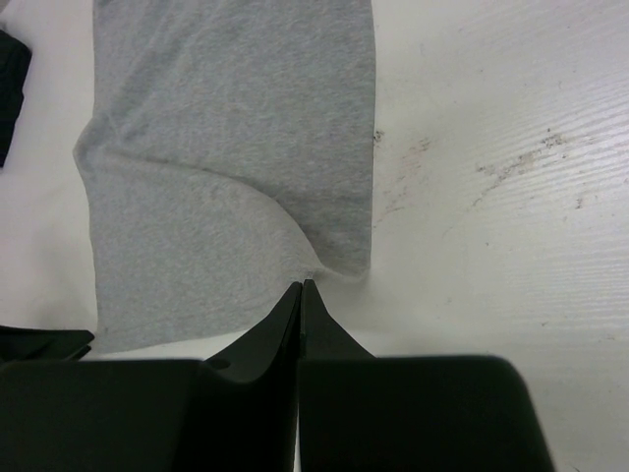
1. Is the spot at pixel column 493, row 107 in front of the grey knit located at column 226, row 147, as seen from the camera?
Yes.
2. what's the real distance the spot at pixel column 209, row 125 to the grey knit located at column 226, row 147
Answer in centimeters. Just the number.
3.2
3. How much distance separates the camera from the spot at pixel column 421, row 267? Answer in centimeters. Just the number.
22.8
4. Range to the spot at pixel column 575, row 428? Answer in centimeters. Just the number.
18.3
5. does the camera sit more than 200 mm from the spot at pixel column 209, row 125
Yes.
